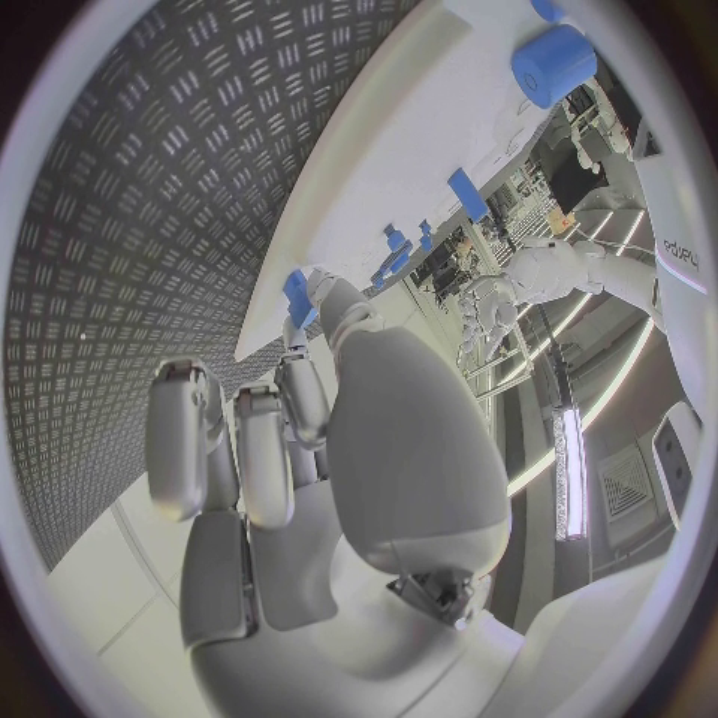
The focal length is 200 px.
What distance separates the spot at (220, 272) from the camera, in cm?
8.2cm
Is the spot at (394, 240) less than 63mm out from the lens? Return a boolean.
false
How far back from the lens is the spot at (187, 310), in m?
0.081m
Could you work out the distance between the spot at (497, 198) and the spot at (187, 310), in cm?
97.8cm
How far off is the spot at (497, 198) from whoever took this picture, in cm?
59.6cm
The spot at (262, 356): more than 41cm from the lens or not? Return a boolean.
false
